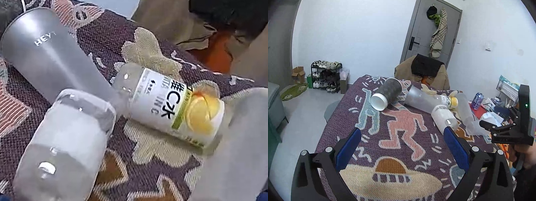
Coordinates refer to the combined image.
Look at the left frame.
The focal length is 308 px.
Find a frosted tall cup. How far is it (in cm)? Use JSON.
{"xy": [52, 60], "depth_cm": 32.4}
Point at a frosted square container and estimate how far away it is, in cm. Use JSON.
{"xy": [232, 196], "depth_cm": 26.1}
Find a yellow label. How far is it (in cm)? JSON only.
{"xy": [175, 111], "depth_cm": 33.9}
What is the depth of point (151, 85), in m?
0.342
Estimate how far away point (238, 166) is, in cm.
29.7
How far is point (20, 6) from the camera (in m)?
0.375
